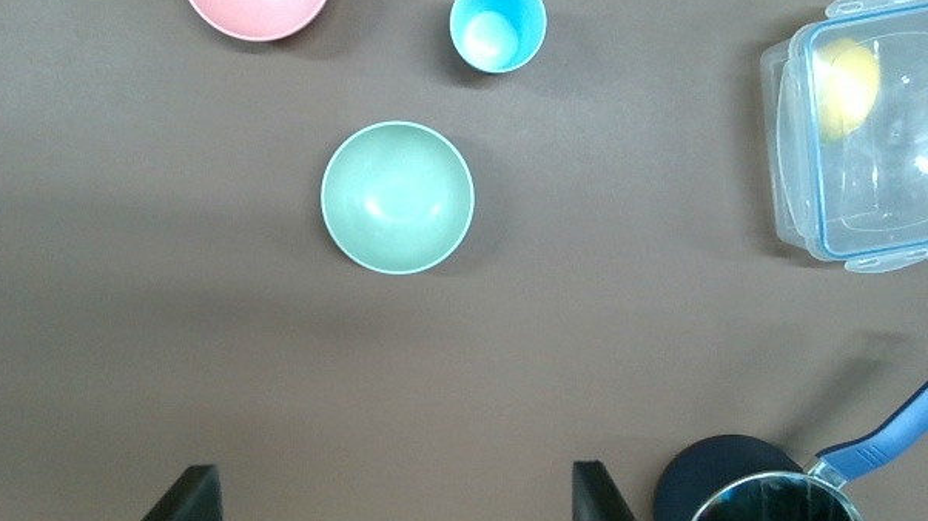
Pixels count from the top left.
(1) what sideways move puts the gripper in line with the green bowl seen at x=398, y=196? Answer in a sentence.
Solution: Lining my fingers up with the green bowl seen at x=398, y=196 takes a sideways move of 2.4 cm to the left.
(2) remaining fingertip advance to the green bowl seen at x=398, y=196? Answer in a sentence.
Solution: Moving straight along its axis, the tool tip reaches the level of the green bowl seen at x=398, y=196 after 42.1 cm.
